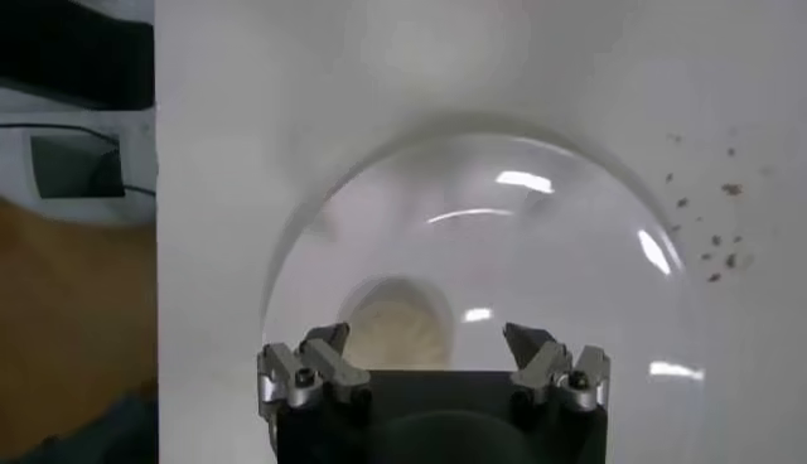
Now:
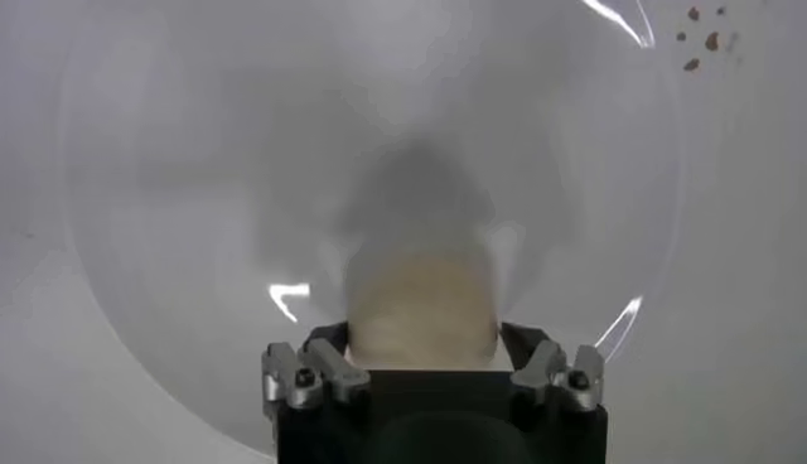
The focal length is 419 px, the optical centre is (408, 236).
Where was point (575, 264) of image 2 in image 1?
[617, 425]
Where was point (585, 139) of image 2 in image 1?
[629, 330]
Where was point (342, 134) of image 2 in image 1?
[447, 319]
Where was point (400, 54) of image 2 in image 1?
[493, 264]
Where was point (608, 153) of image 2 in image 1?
[646, 342]
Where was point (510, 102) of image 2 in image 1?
[572, 301]
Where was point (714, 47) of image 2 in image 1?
[731, 266]
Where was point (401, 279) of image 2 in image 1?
hidden
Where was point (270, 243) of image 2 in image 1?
hidden
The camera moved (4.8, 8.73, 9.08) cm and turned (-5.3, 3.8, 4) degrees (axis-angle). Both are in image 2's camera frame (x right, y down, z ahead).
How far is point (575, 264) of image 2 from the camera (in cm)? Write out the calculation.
In image 1: (617, 425)
Lens distortion: small
With the camera's turn undone = (617, 425) rotated by (5.3, -3.8, -4) degrees = (587, 362)
Disparity in y = 362 - 264 = 98 px
Pixels from centre = 362 - 236 = 126 px
Depth = (focal length * move down - pixels from centre * move ahead) / disparity = (419 * 8.73 - 126 * 9.08) / 98 = (3657.87 - 1144.08) / 98 = 2513.79 / 98 = 25.7 cm
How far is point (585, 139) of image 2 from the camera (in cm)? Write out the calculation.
In image 1: (629, 330)
Lens distortion: small
With the camera's turn undone = (629, 330) rotated by (5.3, -3.8, -4) degrees = (596, 274)
Disparity in y = 274 - 139 = 135 px
Pixels from centre = 274 - 236 = 38 px
Depth = (focal length * move down - pixels from centre * move ahead) / disparity = (419 * 8.73 - 38 * 9.08) / 135 = (3657.87 - 345.04) / 135 = 3312.83 / 135 = 24.5 cm
